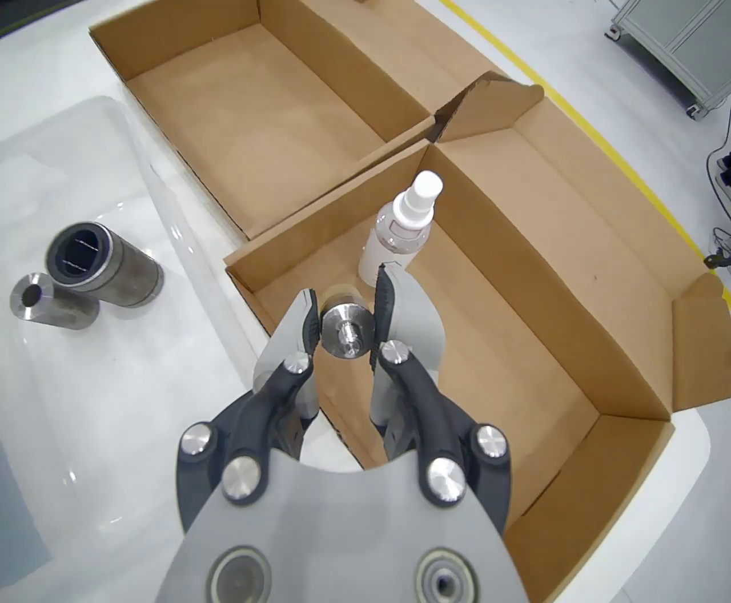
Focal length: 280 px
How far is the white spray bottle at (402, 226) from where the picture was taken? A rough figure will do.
17 cm.

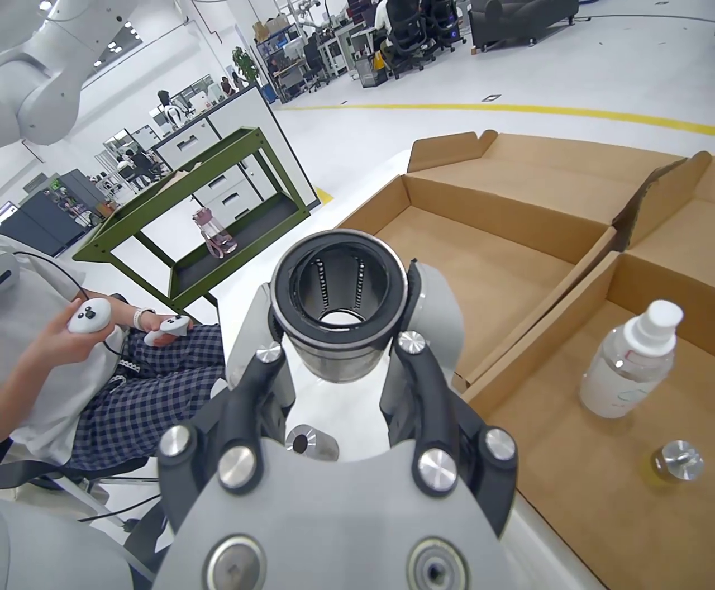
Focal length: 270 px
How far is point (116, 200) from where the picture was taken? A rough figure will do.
505 cm.

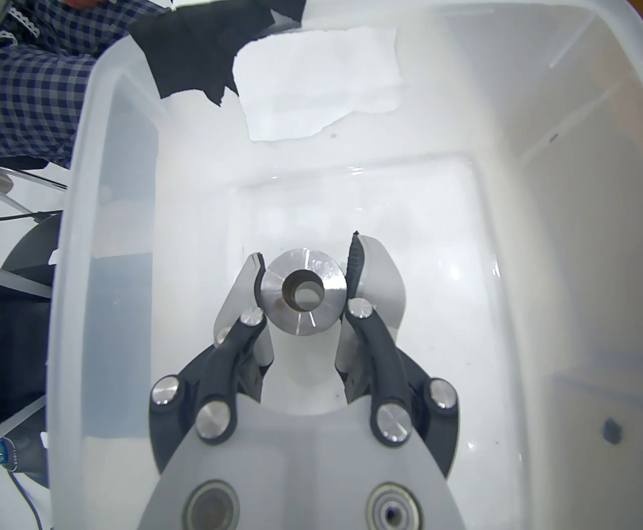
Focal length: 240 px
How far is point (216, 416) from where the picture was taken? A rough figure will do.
6 cm.

